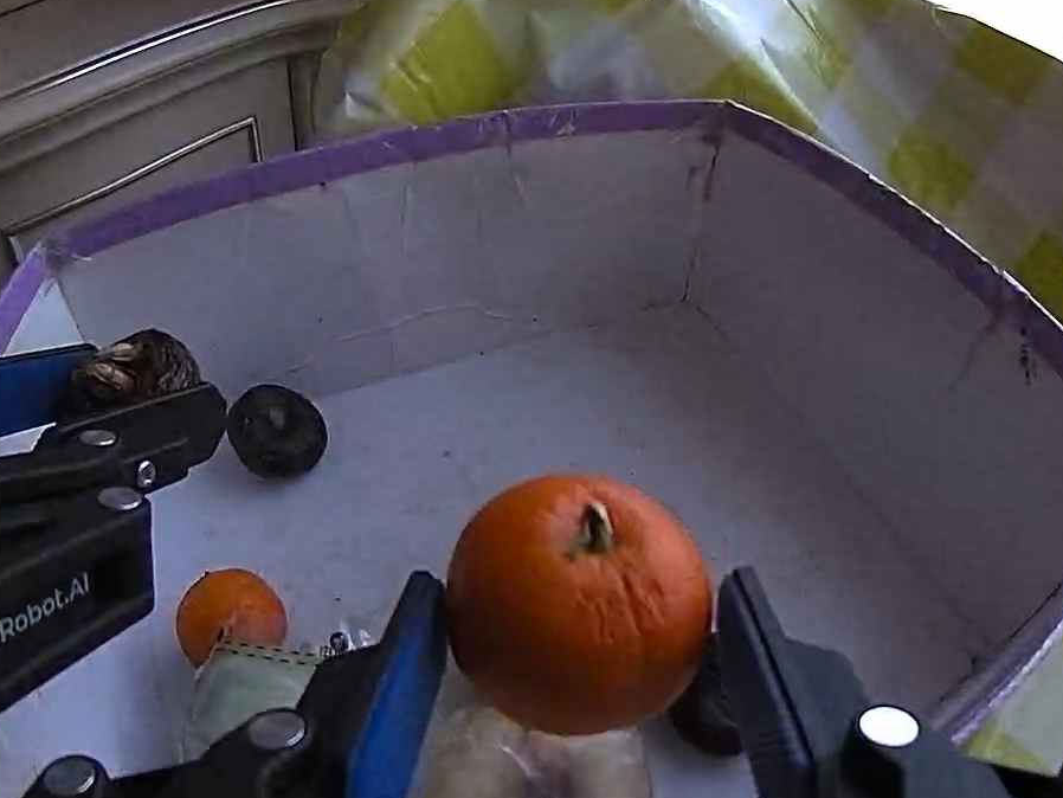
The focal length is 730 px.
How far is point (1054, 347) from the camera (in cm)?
21.3
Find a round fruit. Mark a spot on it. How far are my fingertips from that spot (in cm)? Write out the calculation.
Where the fingertips would meet: at (592, 612), depth ≈ 12.9 cm
Round fruit: at (578, 602), depth ≈ 9.7 cm
Ahead = object depth - fingertip depth = 9.7 - 12.9 = -3.2 cm
Right of the fingertips ≈ -0.2 cm
Down from the fingertips ≈ -1.1 cm
Distance = √(ahead² + right² + down²) = √((-3.2)² + (-0.2)² + (-1.1)²) = 3.4 cm
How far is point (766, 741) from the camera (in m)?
0.08
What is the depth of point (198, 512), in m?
0.27
